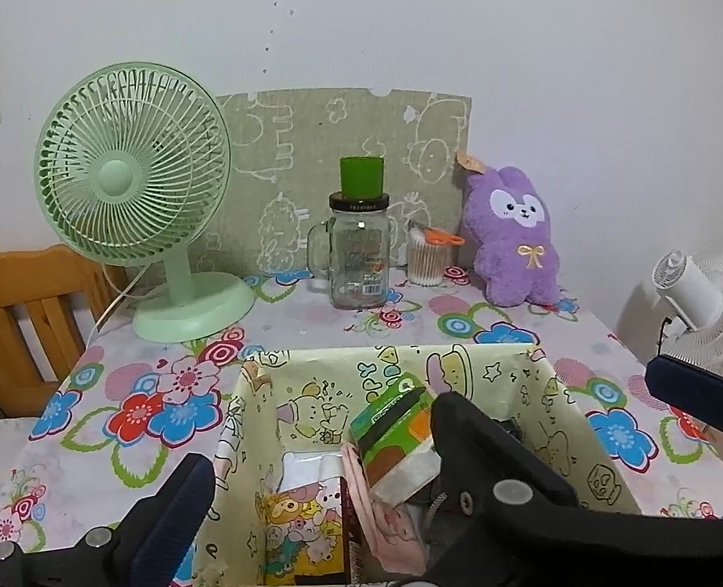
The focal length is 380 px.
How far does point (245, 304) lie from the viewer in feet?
1.612

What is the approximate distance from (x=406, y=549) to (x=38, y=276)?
688mm

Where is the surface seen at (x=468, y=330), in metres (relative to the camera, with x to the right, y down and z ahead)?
(0.128, 0.042, 0.446)

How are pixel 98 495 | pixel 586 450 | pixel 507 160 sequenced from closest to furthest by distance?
pixel 586 450 → pixel 98 495 → pixel 507 160

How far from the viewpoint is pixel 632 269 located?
2.272 ft

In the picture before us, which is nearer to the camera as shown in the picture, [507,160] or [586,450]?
[586,450]

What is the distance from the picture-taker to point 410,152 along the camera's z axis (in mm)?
553

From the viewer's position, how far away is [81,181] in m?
0.286

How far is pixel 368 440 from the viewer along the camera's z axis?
0.676 feet

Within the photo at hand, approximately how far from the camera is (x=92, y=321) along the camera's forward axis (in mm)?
572

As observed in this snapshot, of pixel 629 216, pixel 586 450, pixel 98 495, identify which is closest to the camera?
pixel 586 450

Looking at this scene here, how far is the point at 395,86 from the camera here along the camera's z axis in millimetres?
506

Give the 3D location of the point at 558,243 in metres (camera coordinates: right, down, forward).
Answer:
(0.363, -0.103, 0.646)

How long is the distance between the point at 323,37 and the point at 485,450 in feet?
1.848

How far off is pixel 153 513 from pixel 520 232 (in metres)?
0.521

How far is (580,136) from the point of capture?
1.837 ft

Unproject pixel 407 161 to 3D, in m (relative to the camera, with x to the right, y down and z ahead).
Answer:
(0.069, -0.202, 0.558)

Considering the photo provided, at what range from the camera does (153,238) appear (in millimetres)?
344

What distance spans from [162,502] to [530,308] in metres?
0.515

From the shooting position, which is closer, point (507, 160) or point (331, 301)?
point (331, 301)

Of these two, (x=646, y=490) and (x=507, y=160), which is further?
(x=507, y=160)

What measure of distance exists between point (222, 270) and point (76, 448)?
37.5 centimetres

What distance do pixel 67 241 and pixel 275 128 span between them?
12.60 inches
